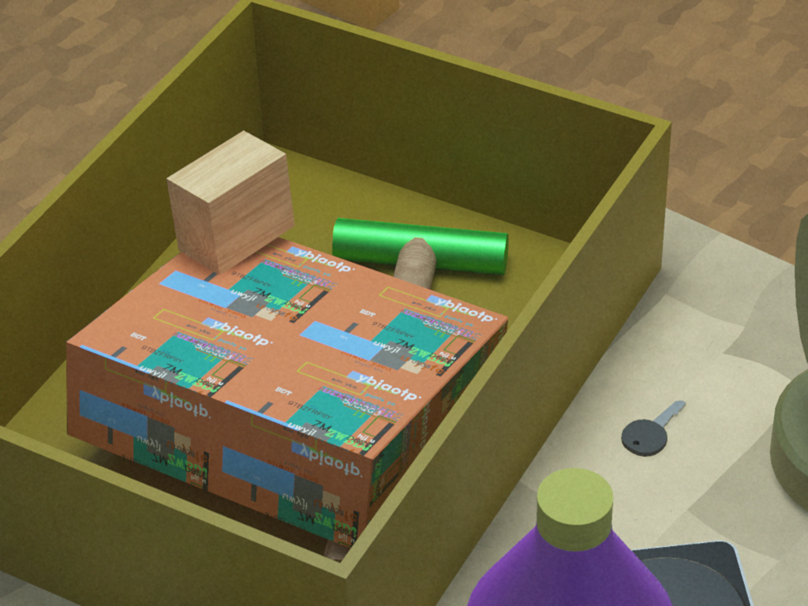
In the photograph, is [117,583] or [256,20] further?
[256,20]

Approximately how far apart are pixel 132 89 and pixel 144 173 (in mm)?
1497

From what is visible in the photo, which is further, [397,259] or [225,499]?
[397,259]

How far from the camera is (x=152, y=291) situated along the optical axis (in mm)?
1308

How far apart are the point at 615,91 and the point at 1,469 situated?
69.02 inches

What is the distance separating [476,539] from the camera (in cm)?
126.9

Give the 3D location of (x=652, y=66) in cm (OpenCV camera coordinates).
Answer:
(31.9, -30.3, 288.1)

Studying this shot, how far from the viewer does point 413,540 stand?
117.5 centimetres

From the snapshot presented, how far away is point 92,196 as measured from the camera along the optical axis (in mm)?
1353

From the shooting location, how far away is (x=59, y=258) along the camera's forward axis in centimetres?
134.1

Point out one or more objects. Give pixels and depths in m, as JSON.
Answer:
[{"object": "block", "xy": [231, 202], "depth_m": 1.308}, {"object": "key", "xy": [649, 432], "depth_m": 1.328}]

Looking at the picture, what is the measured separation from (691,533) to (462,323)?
0.584 feet

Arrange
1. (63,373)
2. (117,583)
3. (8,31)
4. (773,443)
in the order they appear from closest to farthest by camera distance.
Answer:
1. (117,583)
2. (773,443)
3. (63,373)
4. (8,31)

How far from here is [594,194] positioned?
141.5cm

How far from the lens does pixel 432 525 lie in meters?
1.19

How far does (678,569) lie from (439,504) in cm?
14.6

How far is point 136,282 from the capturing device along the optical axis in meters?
1.44

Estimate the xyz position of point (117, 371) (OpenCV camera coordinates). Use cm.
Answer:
(-15.9, 3.8, 124.8)
